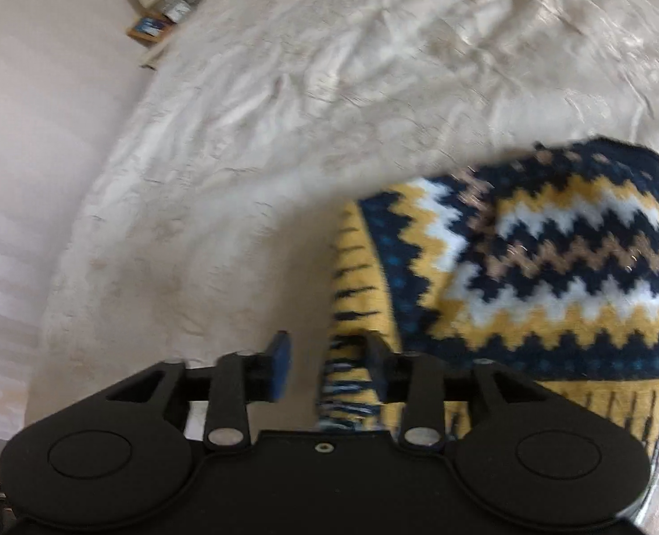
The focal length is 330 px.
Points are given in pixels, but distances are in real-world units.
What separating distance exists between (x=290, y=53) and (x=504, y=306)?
391mm

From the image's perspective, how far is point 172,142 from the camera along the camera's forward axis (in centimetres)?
41.6

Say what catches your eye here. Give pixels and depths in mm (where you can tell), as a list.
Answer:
- pale wall (31, 148)
- small knitted sweater (559, 255): 145 mm

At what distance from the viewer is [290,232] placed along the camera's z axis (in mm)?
258

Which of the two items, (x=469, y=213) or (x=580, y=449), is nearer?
(x=580, y=449)

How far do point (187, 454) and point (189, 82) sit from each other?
1.942ft

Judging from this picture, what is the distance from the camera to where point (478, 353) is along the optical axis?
0.156 metres

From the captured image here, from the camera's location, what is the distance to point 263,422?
218 millimetres

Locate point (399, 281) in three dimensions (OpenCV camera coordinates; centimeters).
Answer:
(3.9, 0.8, 18.2)

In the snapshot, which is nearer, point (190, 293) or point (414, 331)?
point (414, 331)

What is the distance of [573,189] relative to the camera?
14.3cm

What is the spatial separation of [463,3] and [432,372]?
1.323 ft

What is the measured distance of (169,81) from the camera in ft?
1.695

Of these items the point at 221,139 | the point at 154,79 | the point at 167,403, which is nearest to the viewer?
the point at 167,403

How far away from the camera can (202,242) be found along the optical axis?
30.6 centimetres

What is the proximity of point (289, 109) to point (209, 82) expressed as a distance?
0.227 m

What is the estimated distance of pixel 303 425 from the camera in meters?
0.205

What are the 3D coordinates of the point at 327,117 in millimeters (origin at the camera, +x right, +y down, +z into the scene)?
(-2, -139, 287)
